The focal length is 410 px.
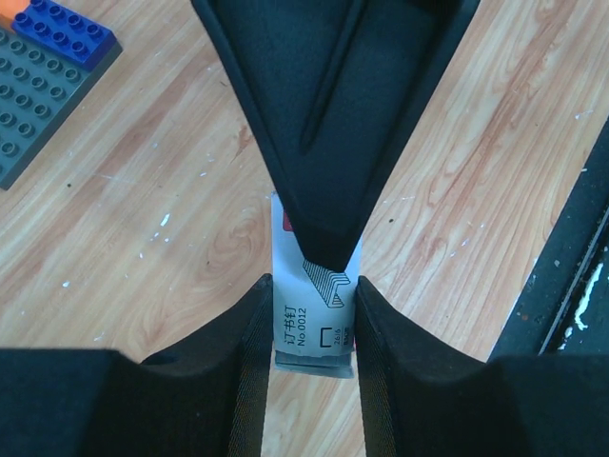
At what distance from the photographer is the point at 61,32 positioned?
281mm

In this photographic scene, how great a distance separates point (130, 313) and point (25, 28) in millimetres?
211

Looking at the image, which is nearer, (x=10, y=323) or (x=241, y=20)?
(x=241, y=20)

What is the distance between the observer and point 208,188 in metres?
0.269

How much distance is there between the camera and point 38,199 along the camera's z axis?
26.9 centimetres

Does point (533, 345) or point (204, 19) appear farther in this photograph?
point (533, 345)

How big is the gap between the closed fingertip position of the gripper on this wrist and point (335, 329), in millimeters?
21

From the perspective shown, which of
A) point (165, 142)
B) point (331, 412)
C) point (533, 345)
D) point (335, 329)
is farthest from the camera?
point (165, 142)

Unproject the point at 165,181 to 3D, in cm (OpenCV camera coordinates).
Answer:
(-9.1, -3.1, 27.1)

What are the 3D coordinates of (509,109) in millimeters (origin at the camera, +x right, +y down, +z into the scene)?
(144, -83, 283)

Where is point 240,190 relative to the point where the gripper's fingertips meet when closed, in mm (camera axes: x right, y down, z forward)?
(-45, -44, 119)

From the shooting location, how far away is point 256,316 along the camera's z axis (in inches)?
4.08

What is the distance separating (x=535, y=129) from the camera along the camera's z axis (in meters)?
0.278

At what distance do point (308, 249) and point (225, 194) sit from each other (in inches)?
6.42

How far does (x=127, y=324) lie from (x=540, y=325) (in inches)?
10.04

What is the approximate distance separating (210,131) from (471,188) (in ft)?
0.585

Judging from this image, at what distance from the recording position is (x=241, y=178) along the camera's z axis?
271 millimetres

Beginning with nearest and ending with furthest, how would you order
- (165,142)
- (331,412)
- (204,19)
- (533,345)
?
(204,19), (331,412), (533,345), (165,142)

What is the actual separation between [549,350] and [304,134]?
0.224 m

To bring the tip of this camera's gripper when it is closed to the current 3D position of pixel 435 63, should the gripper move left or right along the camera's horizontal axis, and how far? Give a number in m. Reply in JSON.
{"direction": "right", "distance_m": 0.026}

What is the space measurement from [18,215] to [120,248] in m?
0.072

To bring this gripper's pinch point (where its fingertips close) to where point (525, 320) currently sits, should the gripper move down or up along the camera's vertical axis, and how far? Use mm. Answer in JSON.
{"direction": "down", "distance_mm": 39}

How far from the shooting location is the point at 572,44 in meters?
0.299

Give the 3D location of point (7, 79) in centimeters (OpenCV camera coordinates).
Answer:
(-20.4, -10.2, 28.6)

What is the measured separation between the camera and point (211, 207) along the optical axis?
266 mm

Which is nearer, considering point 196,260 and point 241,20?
point 241,20

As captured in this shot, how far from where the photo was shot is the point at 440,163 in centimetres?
27.2
